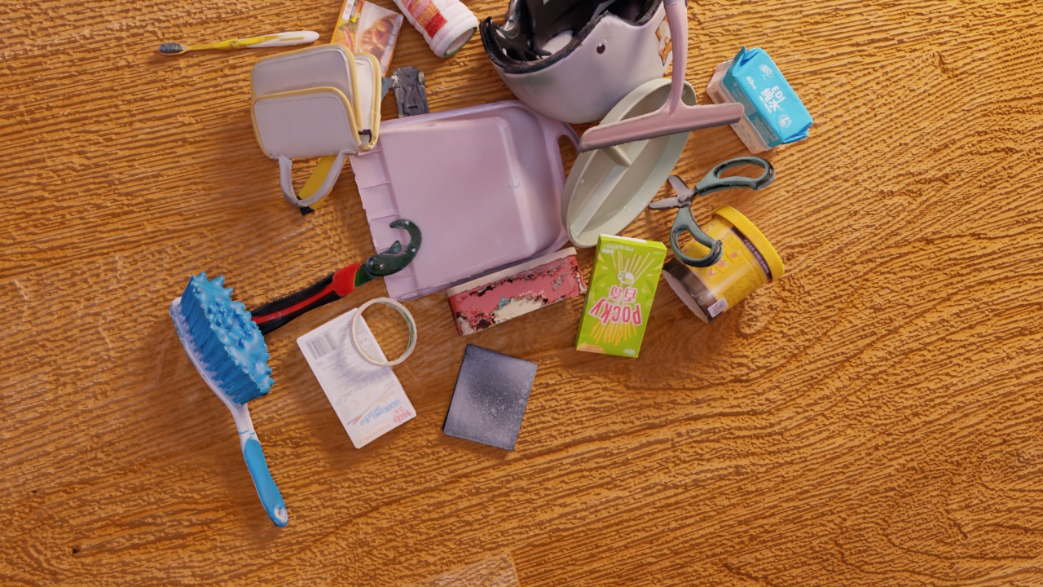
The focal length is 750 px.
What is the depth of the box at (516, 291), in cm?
93.2
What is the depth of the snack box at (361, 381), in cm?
93.6
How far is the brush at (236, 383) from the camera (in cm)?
89.9
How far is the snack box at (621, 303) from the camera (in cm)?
95.6
